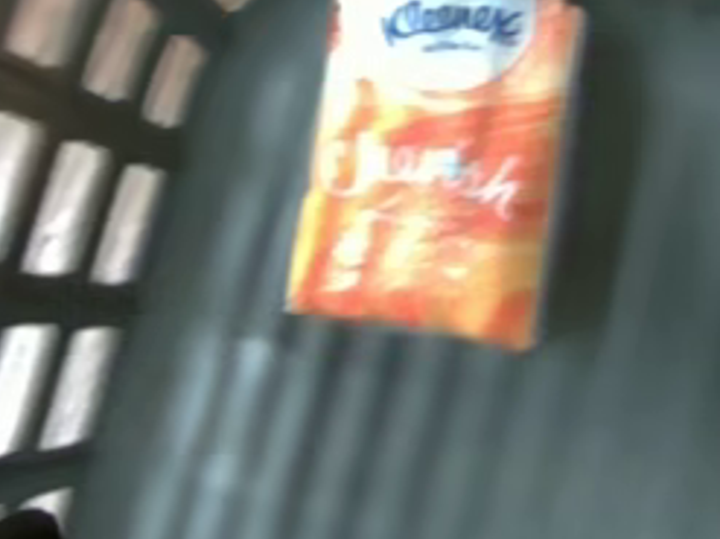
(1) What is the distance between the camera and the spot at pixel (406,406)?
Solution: It's 22.6 cm away.
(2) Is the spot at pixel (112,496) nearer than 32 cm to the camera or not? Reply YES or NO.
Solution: YES
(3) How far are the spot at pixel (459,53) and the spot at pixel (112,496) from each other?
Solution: approx 13.0 cm
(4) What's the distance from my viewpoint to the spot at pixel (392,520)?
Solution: Roughly 22.5 cm.
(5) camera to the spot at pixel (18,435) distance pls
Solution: It's about 20.4 cm away.
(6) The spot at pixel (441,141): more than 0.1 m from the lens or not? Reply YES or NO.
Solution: YES
